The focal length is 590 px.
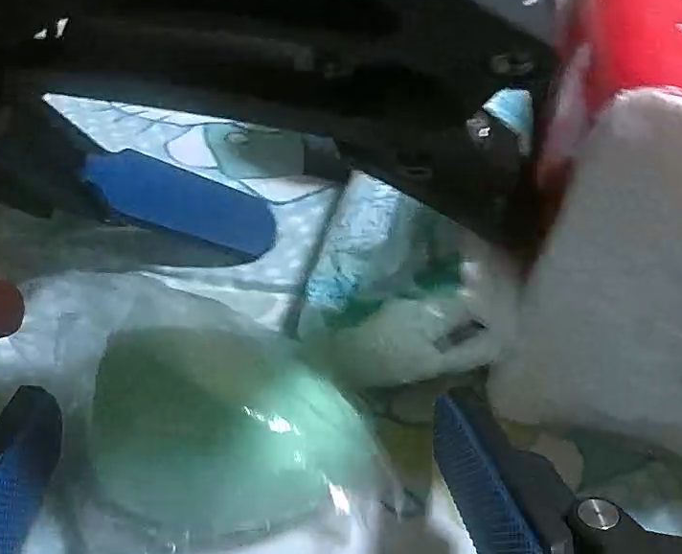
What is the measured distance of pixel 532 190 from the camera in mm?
99

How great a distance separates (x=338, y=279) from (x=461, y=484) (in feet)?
0.162

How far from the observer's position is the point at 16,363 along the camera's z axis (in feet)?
0.423

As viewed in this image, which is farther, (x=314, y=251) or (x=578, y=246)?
(x=314, y=251)

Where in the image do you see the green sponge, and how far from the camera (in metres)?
(224, 443), 0.108 metres

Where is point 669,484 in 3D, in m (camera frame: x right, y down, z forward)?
(0.081, 0.051, 0.122)

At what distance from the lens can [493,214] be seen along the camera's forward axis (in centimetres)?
9.1

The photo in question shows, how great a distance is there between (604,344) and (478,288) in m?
0.026

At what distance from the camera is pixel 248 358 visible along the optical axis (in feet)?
0.386

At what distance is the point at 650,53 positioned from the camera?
0.254 ft

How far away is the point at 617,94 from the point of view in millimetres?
73

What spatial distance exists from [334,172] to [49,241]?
8.8 cm

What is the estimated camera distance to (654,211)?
77mm

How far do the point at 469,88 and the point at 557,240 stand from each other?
45 mm

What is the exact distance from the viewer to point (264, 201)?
0.536 feet

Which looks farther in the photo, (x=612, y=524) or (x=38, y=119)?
(x=38, y=119)

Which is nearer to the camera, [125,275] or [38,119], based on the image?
[38,119]

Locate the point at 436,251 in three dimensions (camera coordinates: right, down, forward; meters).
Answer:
(0.017, -0.004, 0.107)
